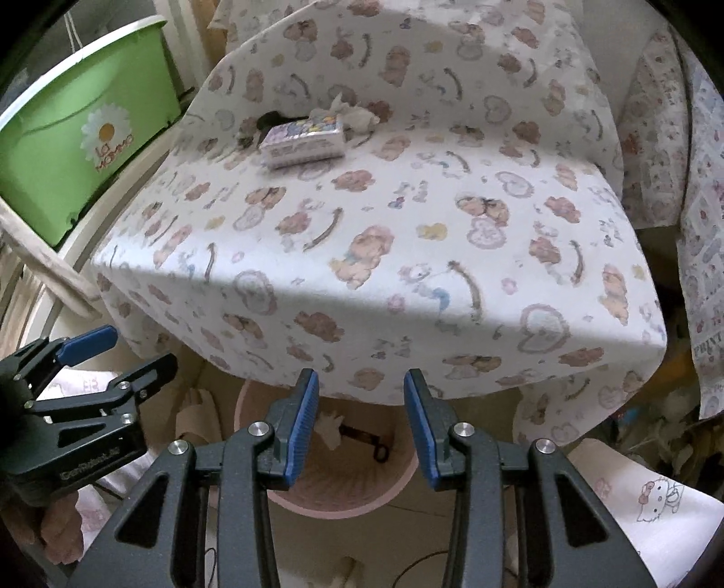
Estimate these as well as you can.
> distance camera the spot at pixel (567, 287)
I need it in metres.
0.13 metres
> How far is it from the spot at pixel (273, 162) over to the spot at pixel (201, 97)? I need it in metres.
0.20 metres
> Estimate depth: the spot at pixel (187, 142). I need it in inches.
12 inches
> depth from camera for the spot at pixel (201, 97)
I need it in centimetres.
24 centimetres
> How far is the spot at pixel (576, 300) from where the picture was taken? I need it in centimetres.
13 centimetres
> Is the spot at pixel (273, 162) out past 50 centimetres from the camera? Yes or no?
no
